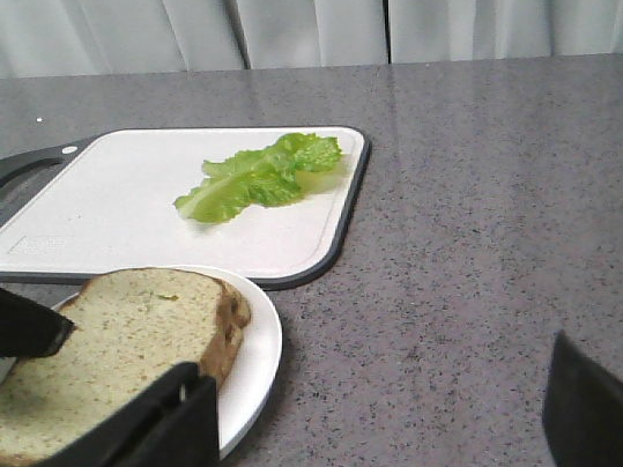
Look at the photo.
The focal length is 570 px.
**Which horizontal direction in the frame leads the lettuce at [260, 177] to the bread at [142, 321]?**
left

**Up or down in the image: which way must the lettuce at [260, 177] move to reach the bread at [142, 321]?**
down

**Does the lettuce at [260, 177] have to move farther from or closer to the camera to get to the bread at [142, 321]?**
closer

